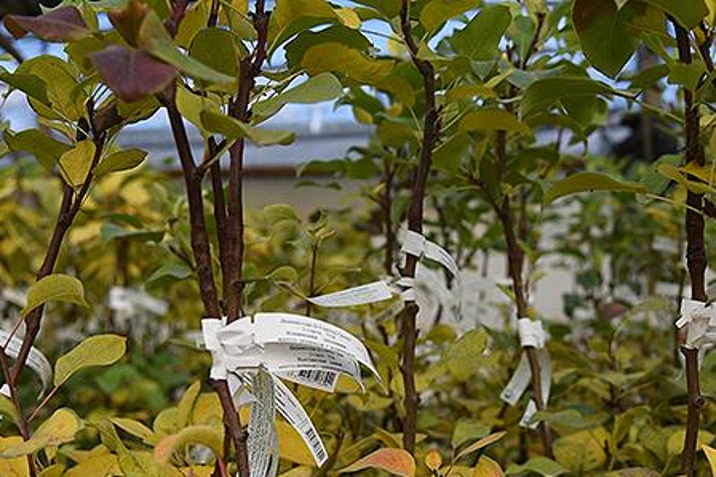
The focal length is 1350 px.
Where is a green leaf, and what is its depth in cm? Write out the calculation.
Pixel: (590, 184)
Edges: (545, 191), (643, 186)
Size in the image = √((643 - 545)² + (191 - 186)²) = 98 px
Actual size ≈ 6.4 cm
Depth = focal length × actual size / size in the image = 1350 × 6.4 / 98 = 88.2 cm
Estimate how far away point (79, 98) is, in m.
0.948
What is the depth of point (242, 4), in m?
0.908
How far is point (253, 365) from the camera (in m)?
0.871
